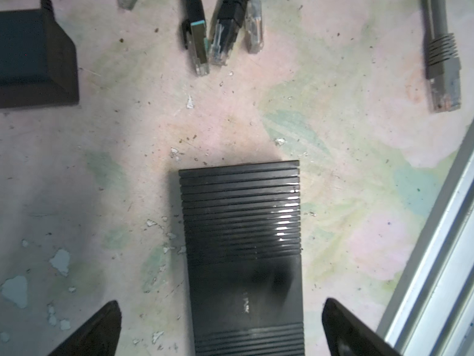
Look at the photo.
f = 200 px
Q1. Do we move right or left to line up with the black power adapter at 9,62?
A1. left

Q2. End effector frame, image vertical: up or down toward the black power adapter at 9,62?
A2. up

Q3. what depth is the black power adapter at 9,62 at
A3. 10.1cm

